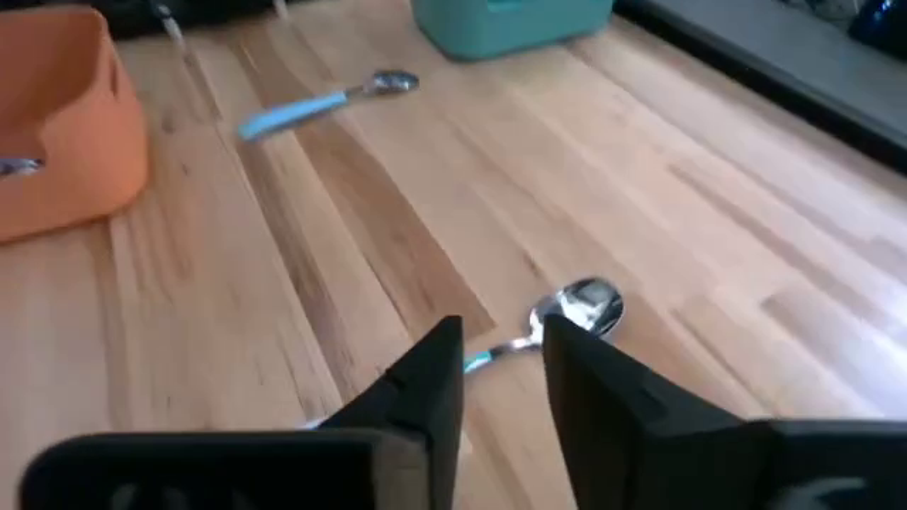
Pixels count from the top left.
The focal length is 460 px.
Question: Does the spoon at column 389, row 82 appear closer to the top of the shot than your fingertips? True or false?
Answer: True

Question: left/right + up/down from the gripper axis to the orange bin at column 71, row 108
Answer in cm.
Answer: Left by 22.4 cm; up by 4.4 cm

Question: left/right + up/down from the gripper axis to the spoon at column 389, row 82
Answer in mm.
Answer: Left by 74 mm; up by 57 mm

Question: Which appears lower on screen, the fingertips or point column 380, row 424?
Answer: Point column 380, row 424

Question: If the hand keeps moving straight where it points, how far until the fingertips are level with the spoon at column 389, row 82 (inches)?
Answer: 12.8 in

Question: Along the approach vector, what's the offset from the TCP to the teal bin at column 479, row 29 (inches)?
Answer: 13.6 in

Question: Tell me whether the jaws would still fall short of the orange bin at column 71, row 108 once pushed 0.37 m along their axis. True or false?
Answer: False

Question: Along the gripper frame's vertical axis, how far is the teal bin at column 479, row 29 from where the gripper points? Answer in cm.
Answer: Up by 10.1 cm

